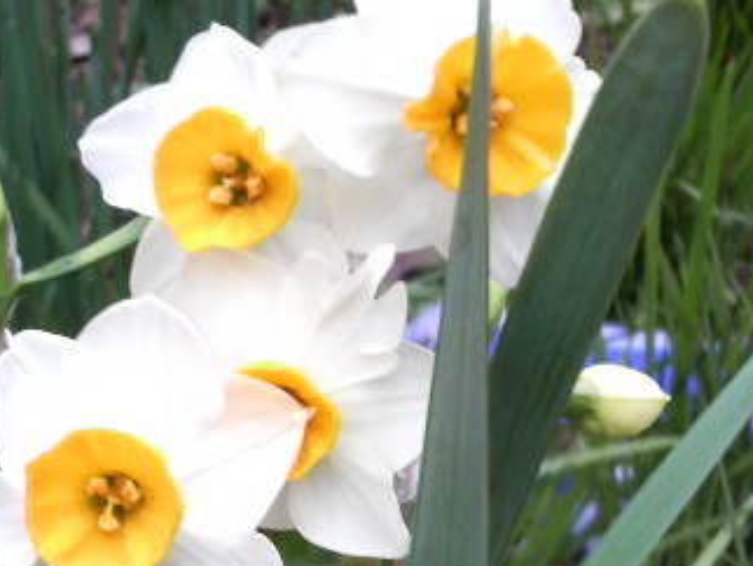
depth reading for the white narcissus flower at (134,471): 28.3 centimetres
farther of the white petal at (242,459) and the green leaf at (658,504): the green leaf
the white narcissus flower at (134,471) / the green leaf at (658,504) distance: 8.4 centimetres
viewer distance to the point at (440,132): 28.4 centimetres
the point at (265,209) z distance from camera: 28.6 centimetres
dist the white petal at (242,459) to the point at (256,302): 2.0 centimetres
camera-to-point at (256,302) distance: 28.6 centimetres
